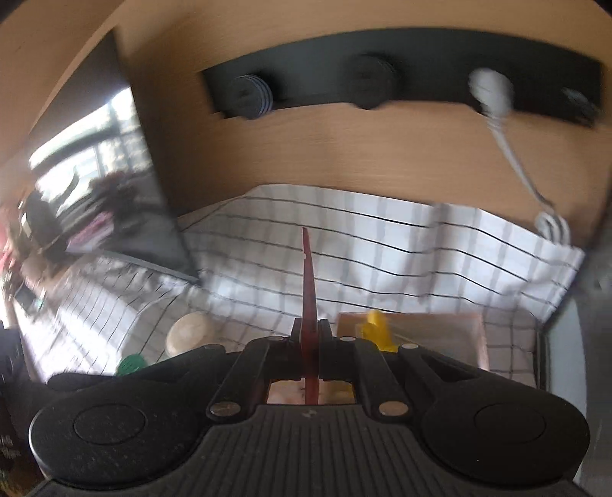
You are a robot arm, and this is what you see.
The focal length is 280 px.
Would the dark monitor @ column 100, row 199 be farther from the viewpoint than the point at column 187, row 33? Yes.
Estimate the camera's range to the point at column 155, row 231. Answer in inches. 16.0 inches.
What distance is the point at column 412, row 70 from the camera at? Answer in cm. Its depth is about 22.5 centimetres.
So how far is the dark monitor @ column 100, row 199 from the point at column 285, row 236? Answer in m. Best guess: 0.381 metres.
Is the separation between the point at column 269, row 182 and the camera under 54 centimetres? Yes.
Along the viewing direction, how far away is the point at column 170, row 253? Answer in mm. Close to 423 millimetres.
